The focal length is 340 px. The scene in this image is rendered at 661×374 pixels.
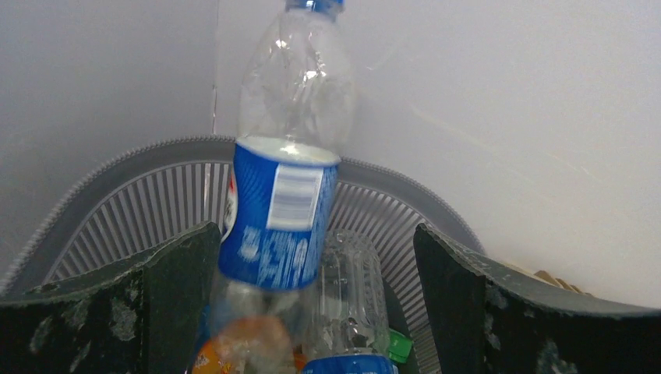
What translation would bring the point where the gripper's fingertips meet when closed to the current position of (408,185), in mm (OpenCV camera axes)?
(64, -20, 97)

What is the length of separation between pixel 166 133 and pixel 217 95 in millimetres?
80

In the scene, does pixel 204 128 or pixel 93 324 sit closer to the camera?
pixel 93 324

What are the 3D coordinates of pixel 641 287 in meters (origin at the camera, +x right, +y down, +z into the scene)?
(0.310, 0.098, 0.332)

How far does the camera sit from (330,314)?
23.4 centimetres

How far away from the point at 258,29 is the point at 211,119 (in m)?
0.118

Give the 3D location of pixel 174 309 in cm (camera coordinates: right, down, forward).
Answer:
(-4.9, 3.8, 10.6)

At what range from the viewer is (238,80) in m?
0.333

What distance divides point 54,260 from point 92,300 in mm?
111

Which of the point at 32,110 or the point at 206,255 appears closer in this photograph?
the point at 206,255

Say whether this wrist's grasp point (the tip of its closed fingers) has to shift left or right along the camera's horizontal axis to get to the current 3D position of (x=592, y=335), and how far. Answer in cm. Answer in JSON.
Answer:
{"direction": "right", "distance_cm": 4.5}

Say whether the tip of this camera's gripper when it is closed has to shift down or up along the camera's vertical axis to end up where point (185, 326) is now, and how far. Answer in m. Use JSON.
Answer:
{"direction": "down", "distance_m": 0.029}

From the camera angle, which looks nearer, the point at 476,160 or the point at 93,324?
the point at 93,324

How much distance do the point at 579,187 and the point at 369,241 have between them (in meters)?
0.189

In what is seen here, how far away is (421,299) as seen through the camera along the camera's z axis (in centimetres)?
26.3

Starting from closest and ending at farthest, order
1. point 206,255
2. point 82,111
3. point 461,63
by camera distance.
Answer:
1. point 206,255
2. point 82,111
3. point 461,63

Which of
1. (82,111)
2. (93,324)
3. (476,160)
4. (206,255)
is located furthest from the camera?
(476,160)

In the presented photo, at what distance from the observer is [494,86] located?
0.262 meters

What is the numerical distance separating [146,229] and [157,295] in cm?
14.4

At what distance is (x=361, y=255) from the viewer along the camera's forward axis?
0.275 meters

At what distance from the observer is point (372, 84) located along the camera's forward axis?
0.964 feet

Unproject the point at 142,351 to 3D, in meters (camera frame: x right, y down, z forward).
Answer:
(-0.050, 0.043, 0.088)

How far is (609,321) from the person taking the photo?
0.045 m

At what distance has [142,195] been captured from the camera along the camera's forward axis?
20.4 centimetres

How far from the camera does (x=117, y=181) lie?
18.3 cm

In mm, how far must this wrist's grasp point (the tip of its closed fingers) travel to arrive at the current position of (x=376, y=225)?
133

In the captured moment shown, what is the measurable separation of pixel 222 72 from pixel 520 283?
0.323m
